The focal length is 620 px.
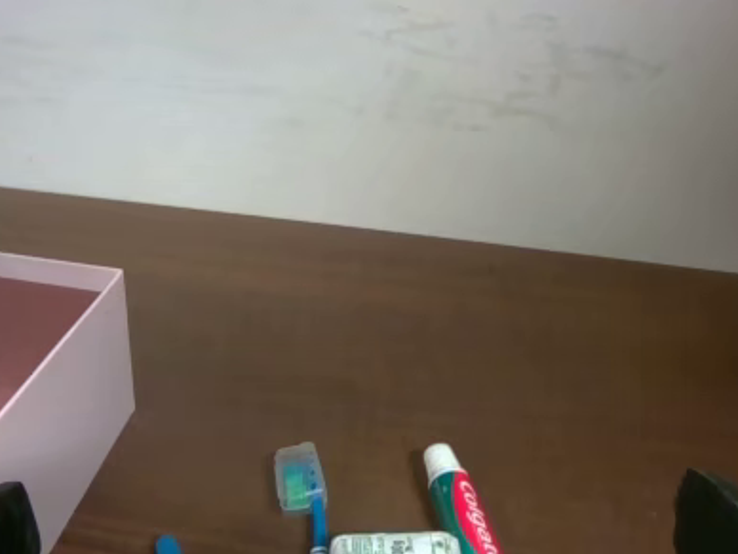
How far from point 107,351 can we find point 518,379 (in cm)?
27.0

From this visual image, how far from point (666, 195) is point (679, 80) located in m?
0.107

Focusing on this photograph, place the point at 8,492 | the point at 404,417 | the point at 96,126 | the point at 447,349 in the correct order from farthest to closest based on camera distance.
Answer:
the point at 96,126 → the point at 447,349 → the point at 404,417 → the point at 8,492

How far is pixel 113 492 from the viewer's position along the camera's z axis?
299 mm

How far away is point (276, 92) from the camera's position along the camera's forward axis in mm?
566

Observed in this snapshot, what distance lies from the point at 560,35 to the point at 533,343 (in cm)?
26.6

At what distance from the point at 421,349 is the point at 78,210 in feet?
1.215

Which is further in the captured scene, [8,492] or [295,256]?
[295,256]

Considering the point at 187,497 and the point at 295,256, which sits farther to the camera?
the point at 295,256

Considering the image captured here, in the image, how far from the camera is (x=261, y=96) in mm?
568

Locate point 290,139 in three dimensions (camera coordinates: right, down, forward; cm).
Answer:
(-7.6, -13.0, 58.8)

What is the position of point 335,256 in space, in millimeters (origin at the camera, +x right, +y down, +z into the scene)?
(-31, -19, 570)

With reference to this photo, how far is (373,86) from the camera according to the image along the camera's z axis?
1.845 feet

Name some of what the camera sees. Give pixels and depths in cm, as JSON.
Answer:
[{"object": "pale wall", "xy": [297, 80], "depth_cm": 56.1}]

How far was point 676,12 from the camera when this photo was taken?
527 mm

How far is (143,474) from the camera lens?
312mm

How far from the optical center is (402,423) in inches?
14.85

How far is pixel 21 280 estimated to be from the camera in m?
0.311
